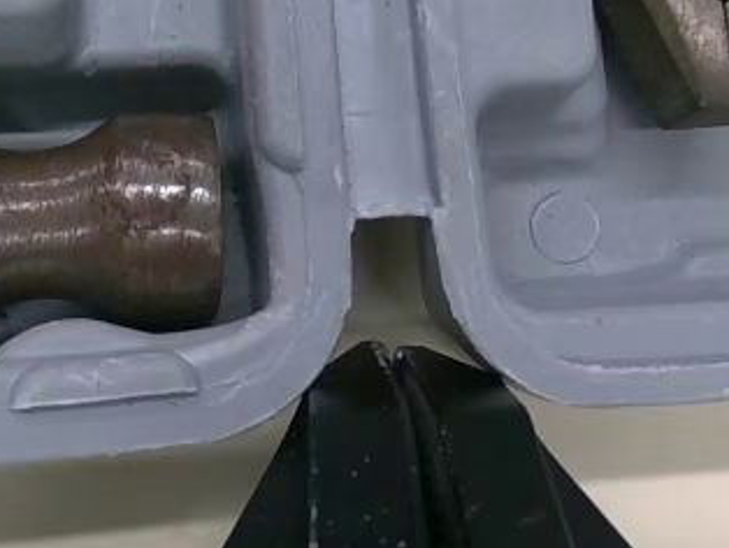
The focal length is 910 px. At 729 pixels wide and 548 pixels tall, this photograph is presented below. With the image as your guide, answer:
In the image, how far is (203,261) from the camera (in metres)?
0.086

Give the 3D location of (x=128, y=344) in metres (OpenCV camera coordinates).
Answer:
(-0.022, 0.007, 0.084)

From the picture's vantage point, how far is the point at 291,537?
0.070 meters

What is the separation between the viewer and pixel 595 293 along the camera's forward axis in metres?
0.098

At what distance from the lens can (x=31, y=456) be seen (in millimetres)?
80

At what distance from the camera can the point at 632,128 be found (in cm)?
10.6

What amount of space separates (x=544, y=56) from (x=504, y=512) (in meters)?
0.049

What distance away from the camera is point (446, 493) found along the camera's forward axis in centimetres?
7.3

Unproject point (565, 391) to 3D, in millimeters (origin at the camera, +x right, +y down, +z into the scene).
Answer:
(19, 11, 86)

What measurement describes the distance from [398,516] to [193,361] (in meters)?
0.026

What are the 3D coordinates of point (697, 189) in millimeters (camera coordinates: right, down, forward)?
(38, -10, 106)

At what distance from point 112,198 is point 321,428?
30mm

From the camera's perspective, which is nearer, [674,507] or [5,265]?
[5,265]

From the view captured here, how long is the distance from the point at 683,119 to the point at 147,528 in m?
0.075

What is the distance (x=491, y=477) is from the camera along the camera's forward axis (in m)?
0.073

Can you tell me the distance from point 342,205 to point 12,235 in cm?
3.1

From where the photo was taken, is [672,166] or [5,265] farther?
[672,166]

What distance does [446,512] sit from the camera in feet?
0.233

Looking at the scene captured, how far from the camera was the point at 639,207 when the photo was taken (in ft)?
0.342

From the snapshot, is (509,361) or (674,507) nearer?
(509,361)
